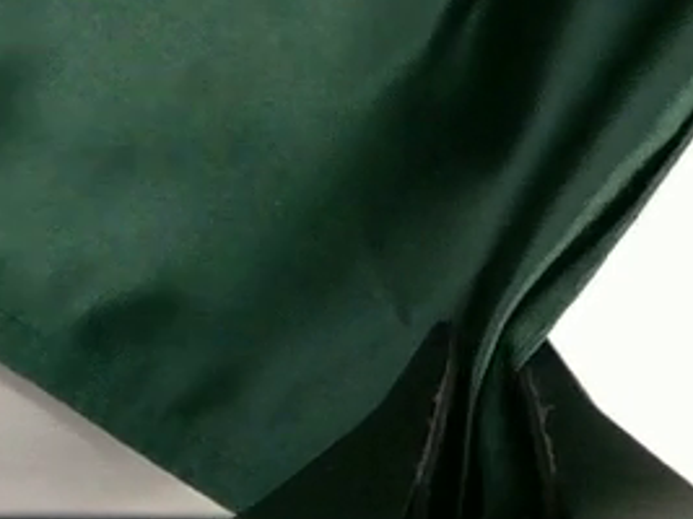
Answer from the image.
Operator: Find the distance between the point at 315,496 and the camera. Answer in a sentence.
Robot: From the viewpoint of this photo, the point at 315,496 is 0.089 meters away.
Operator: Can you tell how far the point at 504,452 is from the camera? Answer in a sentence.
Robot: The image puts the point at 504,452 at a depth of 0.117 meters.
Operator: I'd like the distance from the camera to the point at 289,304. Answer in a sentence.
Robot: The point at 289,304 appears at a camera distance of 0.189 meters.
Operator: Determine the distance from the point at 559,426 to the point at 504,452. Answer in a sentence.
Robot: The distance of the point at 559,426 from the point at 504,452 is about 0.013 meters.
